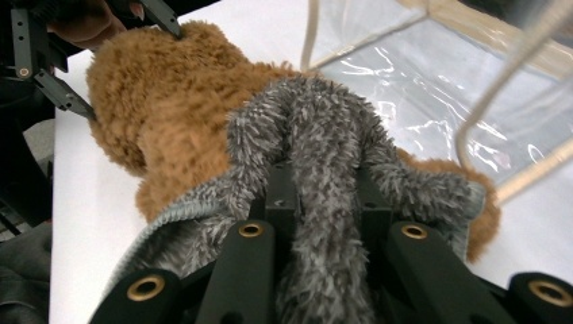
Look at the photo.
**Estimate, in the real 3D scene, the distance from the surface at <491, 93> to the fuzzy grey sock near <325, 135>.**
Around 29.2 cm, point to point.

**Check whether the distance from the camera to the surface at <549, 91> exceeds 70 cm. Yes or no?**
no

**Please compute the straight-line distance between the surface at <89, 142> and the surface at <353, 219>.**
It's about 37.0 cm.

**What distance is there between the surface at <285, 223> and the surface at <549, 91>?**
That's roughly 34.6 cm.

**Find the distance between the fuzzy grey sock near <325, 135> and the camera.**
Roughly 8.9 cm.

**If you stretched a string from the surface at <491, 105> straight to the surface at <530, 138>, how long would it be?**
approx 4.7 cm

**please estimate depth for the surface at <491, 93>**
The surface at <491, 93> sits about 29.6 cm away.

